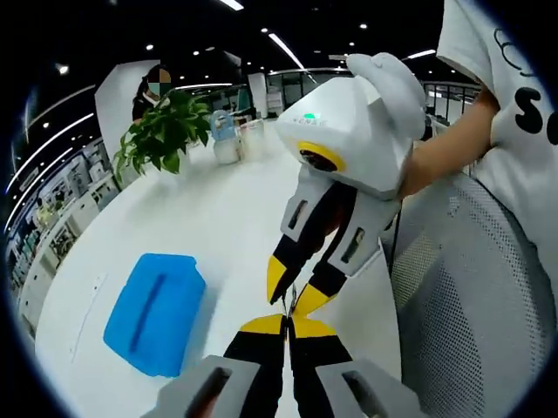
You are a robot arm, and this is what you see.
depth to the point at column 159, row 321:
0.192 m
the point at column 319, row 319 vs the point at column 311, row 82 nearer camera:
The point at column 319, row 319
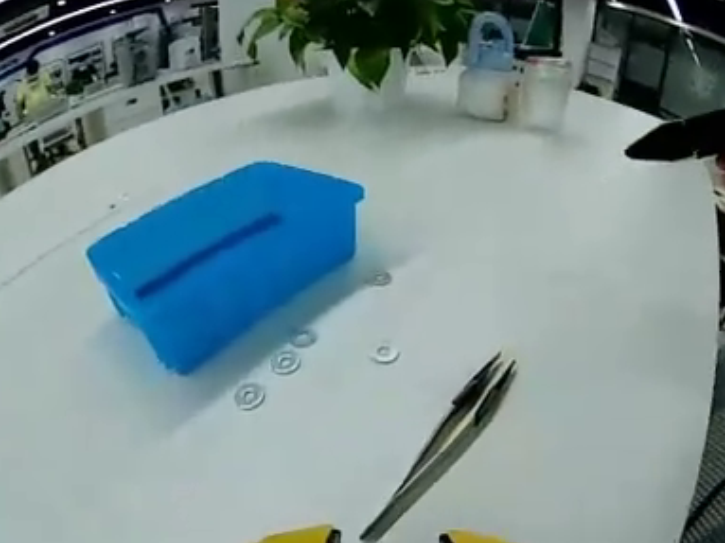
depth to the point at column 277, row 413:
0.187 m
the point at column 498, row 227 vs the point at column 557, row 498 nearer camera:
The point at column 557, row 498
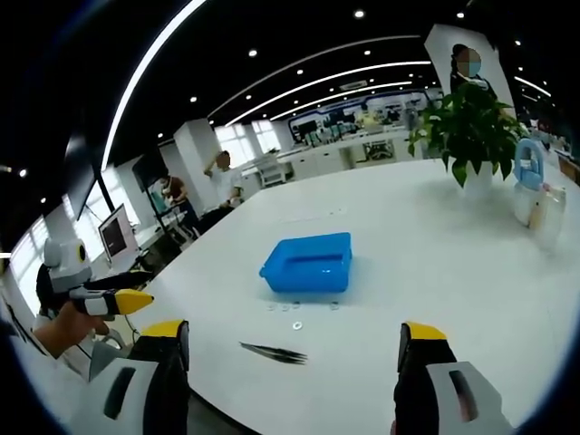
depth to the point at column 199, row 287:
0.487 m
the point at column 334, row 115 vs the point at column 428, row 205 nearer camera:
The point at column 428, row 205
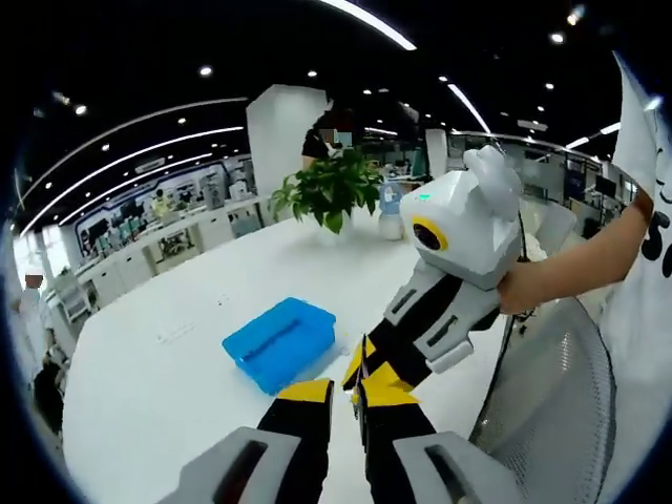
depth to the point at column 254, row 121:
2.623 m
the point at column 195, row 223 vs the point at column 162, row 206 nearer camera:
The point at column 195, row 223
